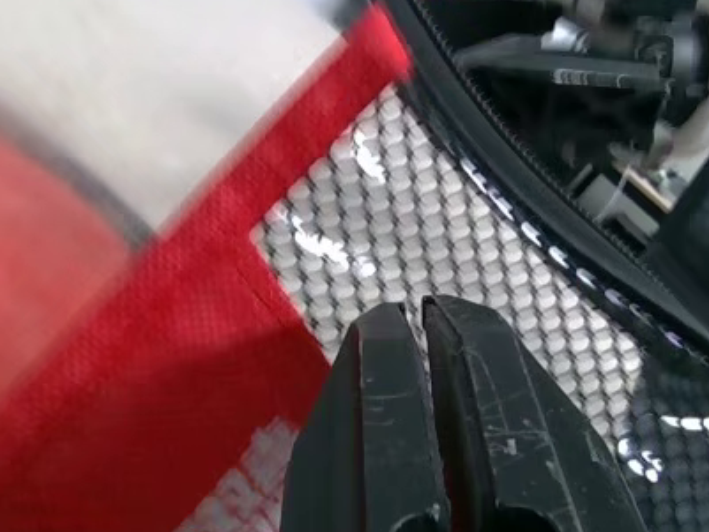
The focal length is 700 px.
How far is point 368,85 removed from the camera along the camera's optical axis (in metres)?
0.103

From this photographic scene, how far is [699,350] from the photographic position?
4.81 inches

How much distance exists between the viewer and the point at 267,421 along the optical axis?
0.109m

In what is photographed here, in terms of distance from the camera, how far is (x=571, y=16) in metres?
0.250

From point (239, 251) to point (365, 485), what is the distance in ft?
0.167

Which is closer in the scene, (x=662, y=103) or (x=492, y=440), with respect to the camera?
(x=492, y=440)

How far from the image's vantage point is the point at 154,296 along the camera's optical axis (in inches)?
4.12

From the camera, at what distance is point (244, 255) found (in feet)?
0.349

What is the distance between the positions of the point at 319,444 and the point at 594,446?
0.027m

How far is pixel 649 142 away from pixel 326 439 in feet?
0.636

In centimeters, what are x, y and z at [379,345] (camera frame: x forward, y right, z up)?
(8.3, 0.3, -0.9)

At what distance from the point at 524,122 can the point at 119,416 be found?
0.162 meters

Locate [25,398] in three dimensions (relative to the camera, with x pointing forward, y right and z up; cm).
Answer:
(10.6, -5.0, -2.0)

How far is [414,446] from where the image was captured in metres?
0.067

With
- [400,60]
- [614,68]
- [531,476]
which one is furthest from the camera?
[614,68]

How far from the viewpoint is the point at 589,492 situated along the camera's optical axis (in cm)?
6.3

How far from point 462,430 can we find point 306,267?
45 millimetres

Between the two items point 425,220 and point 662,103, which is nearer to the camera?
point 425,220

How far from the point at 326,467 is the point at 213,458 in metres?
0.047

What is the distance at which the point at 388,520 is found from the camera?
0.061 meters

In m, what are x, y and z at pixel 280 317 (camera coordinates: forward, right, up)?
(0.108, -0.011, -0.008)

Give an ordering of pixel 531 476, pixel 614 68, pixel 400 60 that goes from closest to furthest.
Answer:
pixel 531 476 → pixel 400 60 → pixel 614 68
